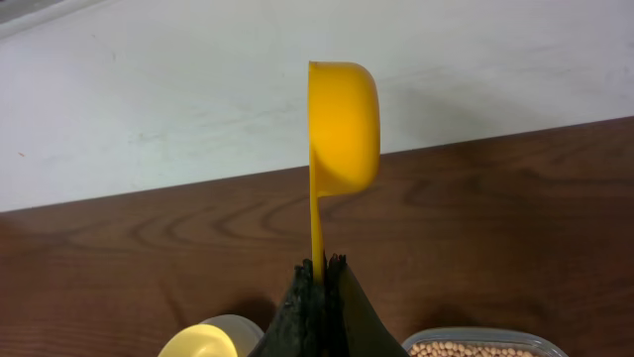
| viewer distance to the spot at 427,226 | 18.1 inches. |
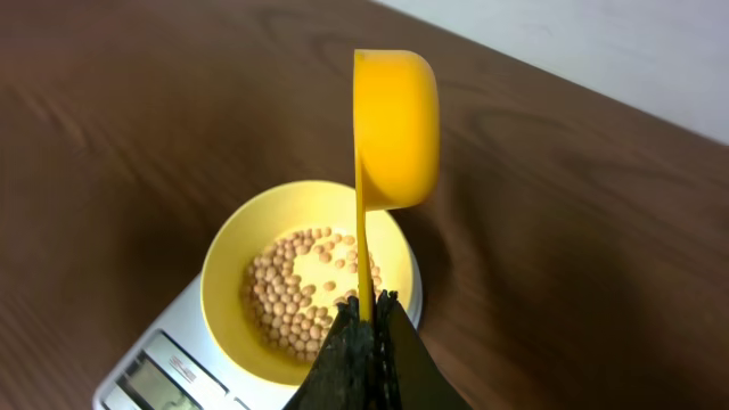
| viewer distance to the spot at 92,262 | 11.8 inches. |
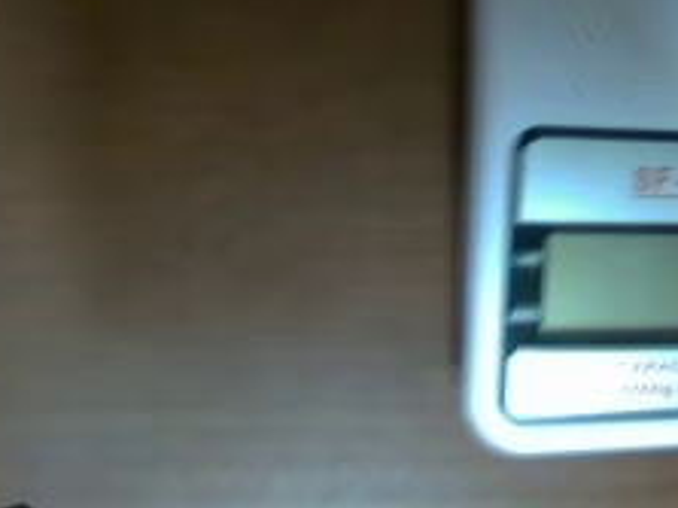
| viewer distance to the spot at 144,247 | 7.5 inches. |
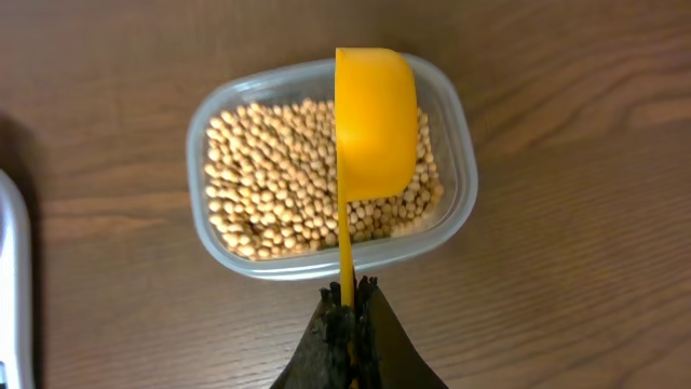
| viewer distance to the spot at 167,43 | 11.5 inches. |
